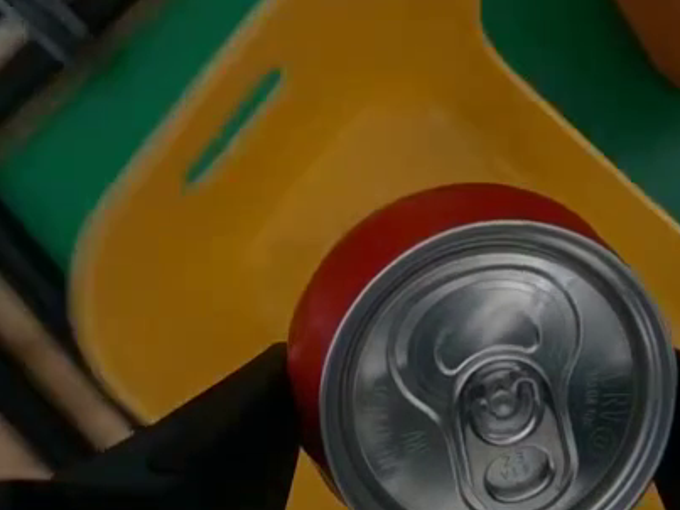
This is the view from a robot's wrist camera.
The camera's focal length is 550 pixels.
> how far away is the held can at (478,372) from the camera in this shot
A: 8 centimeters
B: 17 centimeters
A
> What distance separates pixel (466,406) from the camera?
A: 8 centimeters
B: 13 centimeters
A
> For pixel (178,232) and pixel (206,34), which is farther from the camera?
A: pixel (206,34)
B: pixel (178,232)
A
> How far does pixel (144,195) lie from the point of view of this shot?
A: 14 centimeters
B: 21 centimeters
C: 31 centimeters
B
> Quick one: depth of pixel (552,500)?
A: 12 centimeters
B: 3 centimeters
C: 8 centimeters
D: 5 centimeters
C
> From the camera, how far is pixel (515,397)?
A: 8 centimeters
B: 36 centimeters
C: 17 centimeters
A
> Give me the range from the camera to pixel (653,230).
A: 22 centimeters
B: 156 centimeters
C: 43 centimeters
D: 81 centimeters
A
